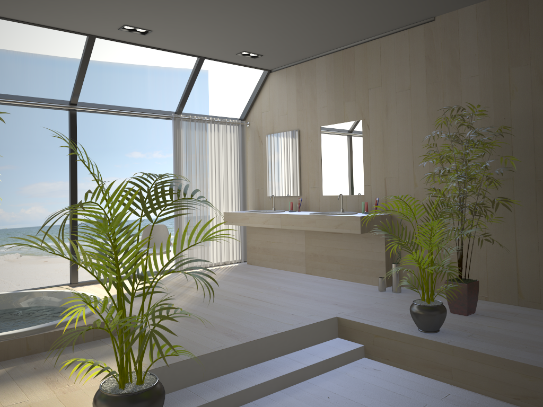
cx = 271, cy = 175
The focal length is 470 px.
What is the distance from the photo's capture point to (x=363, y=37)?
5.29m

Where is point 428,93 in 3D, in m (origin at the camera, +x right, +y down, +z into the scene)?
(1.59, -0.83, 4.75)

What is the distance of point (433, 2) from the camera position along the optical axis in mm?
4327

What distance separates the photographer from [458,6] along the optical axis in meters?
4.44

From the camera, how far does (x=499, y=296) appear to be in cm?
421

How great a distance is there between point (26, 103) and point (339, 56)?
357 centimetres

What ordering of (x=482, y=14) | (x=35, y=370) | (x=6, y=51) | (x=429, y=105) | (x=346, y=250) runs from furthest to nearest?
(x=6, y=51), (x=346, y=250), (x=429, y=105), (x=482, y=14), (x=35, y=370)

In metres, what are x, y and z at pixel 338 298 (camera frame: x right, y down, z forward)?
(0.65, 1.19, 4.54)

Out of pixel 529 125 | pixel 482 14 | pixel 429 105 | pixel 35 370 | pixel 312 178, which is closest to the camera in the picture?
pixel 35 370

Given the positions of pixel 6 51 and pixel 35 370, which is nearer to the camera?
pixel 35 370

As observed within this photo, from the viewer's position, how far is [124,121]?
1595 cm

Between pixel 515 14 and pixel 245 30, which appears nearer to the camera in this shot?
pixel 515 14

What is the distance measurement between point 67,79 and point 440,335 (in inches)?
582

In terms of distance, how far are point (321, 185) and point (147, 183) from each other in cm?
1141

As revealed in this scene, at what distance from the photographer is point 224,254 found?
6624 millimetres

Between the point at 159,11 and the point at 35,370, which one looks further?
the point at 159,11

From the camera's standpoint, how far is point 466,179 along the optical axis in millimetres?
3774

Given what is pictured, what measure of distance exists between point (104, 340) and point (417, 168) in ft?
10.9

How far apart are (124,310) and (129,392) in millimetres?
335

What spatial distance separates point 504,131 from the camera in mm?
4183

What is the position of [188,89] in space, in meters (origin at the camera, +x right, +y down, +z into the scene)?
(-1.09, -1.12, 6.16)

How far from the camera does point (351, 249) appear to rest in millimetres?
5328

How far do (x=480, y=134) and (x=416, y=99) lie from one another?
1319 millimetres
